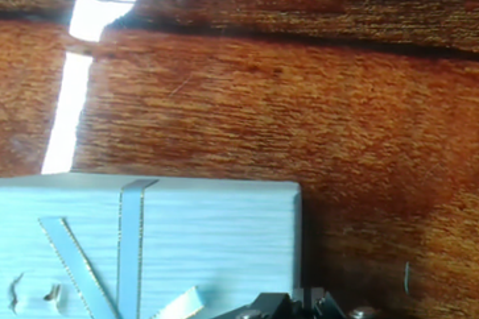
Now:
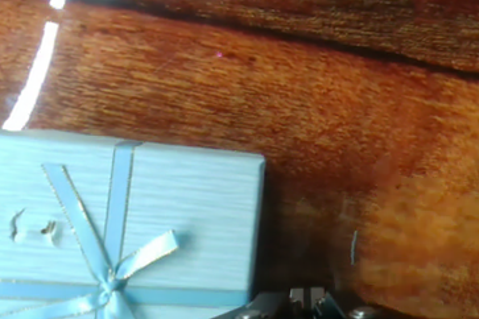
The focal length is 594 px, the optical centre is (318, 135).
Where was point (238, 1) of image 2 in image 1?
[256, 6]
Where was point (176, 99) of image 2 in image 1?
[196, 125]
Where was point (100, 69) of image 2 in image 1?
[111, 98]
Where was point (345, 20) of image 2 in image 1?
[381, 14]
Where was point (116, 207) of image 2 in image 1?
[128, 262]
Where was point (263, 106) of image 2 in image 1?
[295, 124]
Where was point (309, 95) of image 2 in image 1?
[347, 106]
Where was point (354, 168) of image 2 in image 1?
[407, 187]
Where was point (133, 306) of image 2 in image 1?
out of view
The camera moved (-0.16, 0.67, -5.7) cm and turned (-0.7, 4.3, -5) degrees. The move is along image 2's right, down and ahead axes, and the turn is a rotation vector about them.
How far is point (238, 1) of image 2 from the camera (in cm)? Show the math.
Same point in image 1: (256, 6)
Lens distortion: small
Without the rotation = (256, 6) rotated by (0.7, -4.3, 5) degrees = (222, -10)
Disparity in x = 222 − 238 = -16 px
Pixels from centre = 222 − 318 = -96 px
Depth = (focal length × move right − pixels from centre × move ahead) / disparity = (594 × (-0.16) − (-96) × (-5.7)) / (-16) = (-95.04 − 547.2) / (-16) = -642.24 / (-16) = 40.1 cm
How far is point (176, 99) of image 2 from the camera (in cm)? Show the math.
Same point in image 1: (196, 125)
Lens distortion: small
Without the rotation = (196, 125) rotated by (0.7, -4.3, 5) degrees = (150, 105)
Disparity in x = 150 − 176 = -26 px
Pixels from centre = 150 − 318 = -168 px
Depth = (focal length × move right − pixels from centre × move ahead) / disparity = (594 × (-0.16) − (-168) × (-5.7)) / (-26) = (-95.04 − 957.6) / (-26) = -1052.64 / (-26) = 40.5 cm
